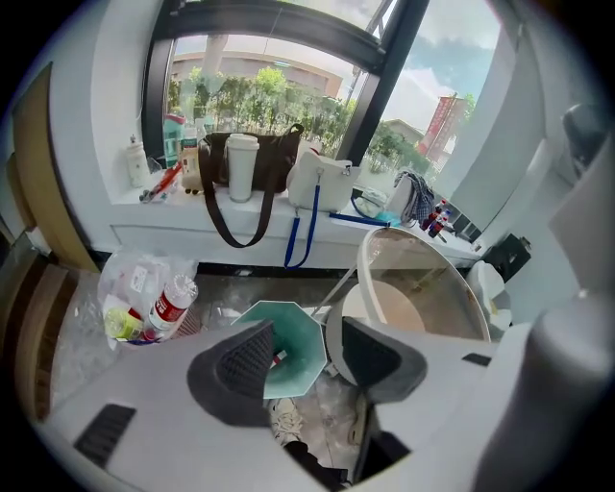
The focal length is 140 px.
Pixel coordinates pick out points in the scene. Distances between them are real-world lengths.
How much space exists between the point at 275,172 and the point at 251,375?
19.73 inches

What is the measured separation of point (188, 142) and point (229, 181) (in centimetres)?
17.3

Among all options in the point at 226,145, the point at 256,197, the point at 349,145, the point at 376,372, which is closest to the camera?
the point at 376,372

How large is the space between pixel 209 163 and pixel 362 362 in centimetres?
50.5

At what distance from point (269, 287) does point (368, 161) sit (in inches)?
38.14

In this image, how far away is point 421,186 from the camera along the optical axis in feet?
1.96

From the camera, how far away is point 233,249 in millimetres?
495

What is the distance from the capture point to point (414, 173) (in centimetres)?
59.9

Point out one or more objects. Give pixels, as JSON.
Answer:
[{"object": "bin", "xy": [300, 331]}, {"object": "window ledge", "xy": [144, 216]}]

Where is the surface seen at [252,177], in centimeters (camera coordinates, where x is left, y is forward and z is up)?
(17.2, 40.9, 21.8)

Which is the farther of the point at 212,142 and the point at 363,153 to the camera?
the point at 363,153

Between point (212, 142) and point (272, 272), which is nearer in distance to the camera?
point (212, 142)

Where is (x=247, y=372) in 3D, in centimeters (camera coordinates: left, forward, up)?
(3.3, 6.1, -6.9)

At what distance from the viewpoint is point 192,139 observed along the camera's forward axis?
0.29 m

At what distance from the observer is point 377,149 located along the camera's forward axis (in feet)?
2.49

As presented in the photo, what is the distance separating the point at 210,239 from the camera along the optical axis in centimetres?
44.5

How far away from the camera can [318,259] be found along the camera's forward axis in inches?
25.12

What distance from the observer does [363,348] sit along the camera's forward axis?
66mm
